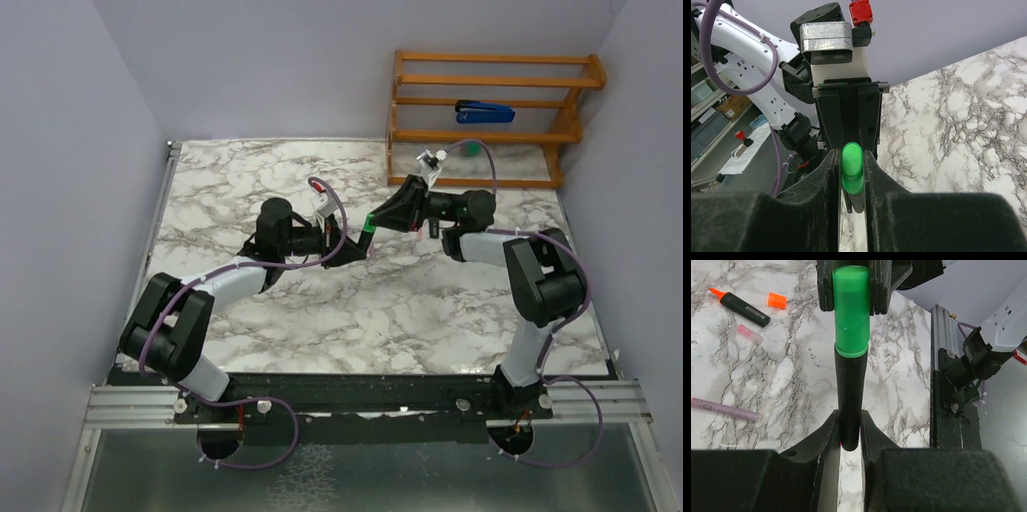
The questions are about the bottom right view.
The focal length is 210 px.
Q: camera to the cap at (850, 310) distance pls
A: approximately 84 mm
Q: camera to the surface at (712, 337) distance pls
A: approximately 304 mm
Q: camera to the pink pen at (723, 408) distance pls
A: approximately 256 mm
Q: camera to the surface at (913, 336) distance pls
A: approximately 550 mm
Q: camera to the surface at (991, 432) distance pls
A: approximately 485 mm
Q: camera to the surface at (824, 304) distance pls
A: approximately 85 mm
